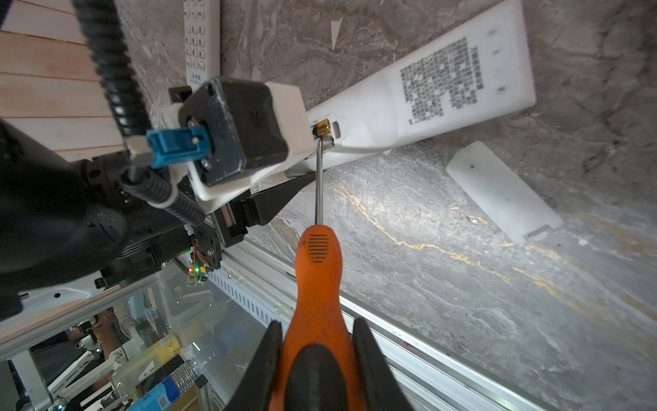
Q1. How much distance separates the camera from the surface at (x=222, y=289)? Round it. Don't use digits.
A1. Seventeen inches

Q2. Which lies at a shorter distance from the camera: the surface at (x=376, y=297) or the surface at (x=121, y=233)?
A2. The surface at (x=121, y=233)

Q3. What distance separates the surface at (x=469, y=99) from the camera? Round it. Don't use digits.
A3. Five inches

Q4. From the camera, how far is the surface at (x=291, y=379)? Round it. Don't use digits.
A4. Three inches

Q5. how far away is the surface at (x=416, y=307) from the camera in this shot
Round it. Don't use digits.
A5. Eight inches

